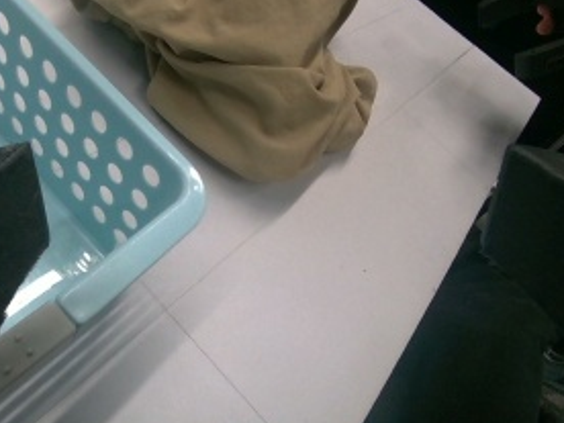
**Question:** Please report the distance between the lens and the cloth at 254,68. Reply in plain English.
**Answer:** As far as I can tell, the cloth at 254,68 is 232 millimeters from the camera.

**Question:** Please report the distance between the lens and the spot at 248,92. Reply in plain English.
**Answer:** As far as I can tell, the spot at 248,92 is 239 millimeters from the camera.

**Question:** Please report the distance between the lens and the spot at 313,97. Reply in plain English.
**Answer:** As far as I can tell, the spot at 313,97 is 243 millimeters from the camera.

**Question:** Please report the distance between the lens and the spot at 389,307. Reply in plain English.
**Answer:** As far as I can tell, the spot at 389,307 is 280 millimeters from the camera.

